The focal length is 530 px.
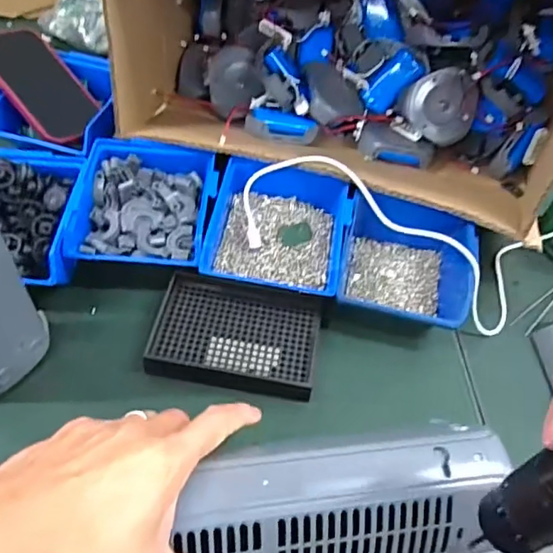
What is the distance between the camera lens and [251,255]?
49.4 centimetres

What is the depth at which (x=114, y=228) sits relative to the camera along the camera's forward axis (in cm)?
49.1

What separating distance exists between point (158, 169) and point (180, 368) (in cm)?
20.6

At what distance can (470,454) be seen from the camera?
331 millimetres

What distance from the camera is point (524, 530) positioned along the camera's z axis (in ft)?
0.842

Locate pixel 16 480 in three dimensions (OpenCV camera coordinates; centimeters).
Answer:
(-12.6, 9.9, 26.2)

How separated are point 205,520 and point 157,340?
0.171 m

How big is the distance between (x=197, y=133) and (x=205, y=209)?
0.345 ft

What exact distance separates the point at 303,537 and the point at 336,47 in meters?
0.509

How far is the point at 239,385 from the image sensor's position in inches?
17.11

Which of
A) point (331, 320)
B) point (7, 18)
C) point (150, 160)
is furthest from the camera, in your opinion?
point (7, 18)

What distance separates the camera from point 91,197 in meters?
0.492

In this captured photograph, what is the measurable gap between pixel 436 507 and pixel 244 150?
0.339m

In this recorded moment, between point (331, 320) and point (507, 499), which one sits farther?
point (331, 320)

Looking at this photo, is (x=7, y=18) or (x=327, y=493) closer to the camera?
(x=327, y=493)

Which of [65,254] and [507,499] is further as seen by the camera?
[65,254]

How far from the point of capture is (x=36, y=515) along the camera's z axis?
0.245 m

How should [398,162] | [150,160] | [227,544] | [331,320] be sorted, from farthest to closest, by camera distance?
[398,162] > [150,160] > [331,320] > [227,544]

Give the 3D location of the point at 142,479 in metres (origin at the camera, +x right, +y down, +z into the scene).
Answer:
(-0.069, 0.104, 0.278)

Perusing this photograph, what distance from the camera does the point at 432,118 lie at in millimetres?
563

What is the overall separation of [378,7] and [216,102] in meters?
0.200

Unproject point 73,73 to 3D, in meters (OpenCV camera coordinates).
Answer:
(-0.230, -0.230, 0.598)

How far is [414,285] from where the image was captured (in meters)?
0.502
